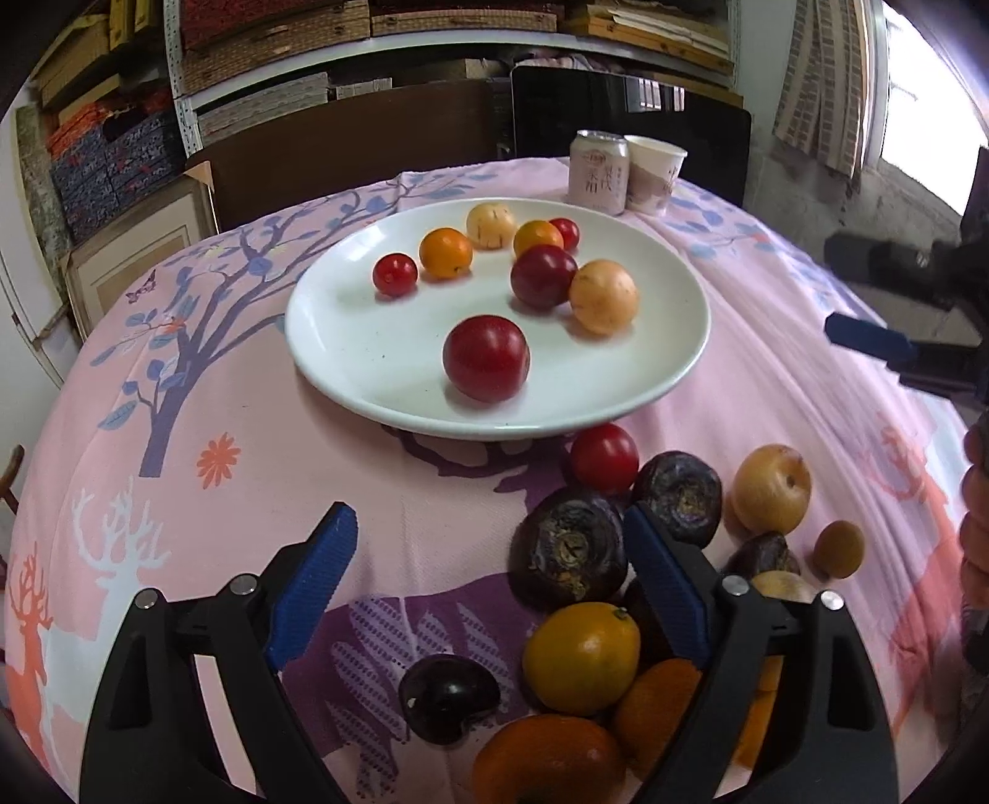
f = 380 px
If the pink patterned cloth at x=185, y=434 were pushed sideways toward the image's middle, would it go left or right? right
Suppose the picture is shown in a mirror. Does the paper cup then appear on the left? yes
